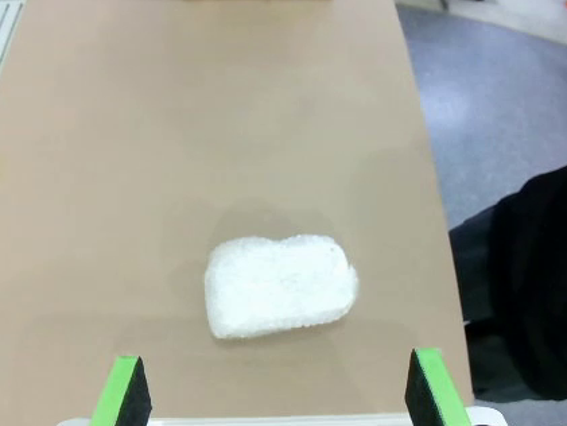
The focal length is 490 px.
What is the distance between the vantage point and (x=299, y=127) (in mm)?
626

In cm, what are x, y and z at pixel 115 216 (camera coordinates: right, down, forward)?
(-19.0, 0.3, 53.3)

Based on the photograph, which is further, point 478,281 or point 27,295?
point 478,281

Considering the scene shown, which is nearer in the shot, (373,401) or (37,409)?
(37,409)

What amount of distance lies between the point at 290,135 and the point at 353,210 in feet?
0.41

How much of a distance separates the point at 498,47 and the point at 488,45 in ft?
0.22

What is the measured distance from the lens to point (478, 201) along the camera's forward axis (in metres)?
1.77

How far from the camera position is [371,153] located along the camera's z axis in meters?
0.63

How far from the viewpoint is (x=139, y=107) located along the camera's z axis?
59.8cm

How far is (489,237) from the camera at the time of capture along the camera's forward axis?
2.462 ft

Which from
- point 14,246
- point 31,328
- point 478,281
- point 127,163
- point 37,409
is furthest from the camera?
point 478,281

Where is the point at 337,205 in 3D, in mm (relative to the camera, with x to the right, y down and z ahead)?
(65, -9, 588)

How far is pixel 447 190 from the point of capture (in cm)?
175.1

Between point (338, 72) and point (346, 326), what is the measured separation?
1.176 ft

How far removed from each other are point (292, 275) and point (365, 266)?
0.12 meters

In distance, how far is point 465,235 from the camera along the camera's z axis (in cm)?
82.2

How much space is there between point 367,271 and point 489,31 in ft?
7.08

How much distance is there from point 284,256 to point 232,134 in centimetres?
19.7

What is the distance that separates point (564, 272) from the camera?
578mm

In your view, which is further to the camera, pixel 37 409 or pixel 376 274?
pixel 376 274

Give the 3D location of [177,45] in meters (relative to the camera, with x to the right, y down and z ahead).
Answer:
(-0.147, -0.235, 0.650)

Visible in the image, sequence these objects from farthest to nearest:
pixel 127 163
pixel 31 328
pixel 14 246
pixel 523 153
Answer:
pixel 523 153, pixel 127 163, pixel 14 246, pixel 31 328

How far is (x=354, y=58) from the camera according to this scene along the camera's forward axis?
2.283ft
